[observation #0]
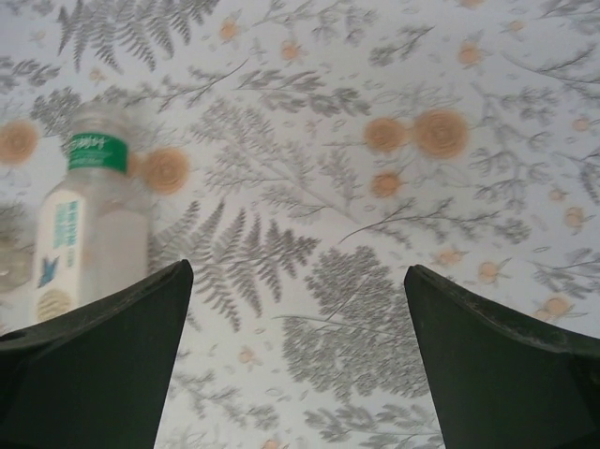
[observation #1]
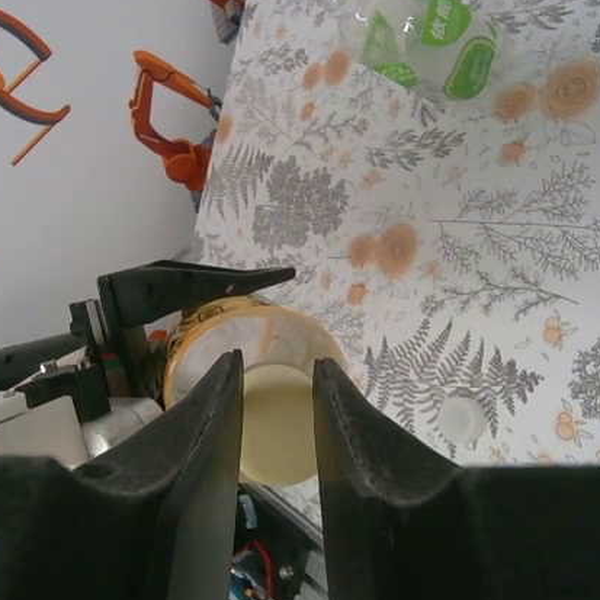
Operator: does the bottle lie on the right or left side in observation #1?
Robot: Right.
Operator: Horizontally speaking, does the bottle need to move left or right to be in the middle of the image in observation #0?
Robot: Right.
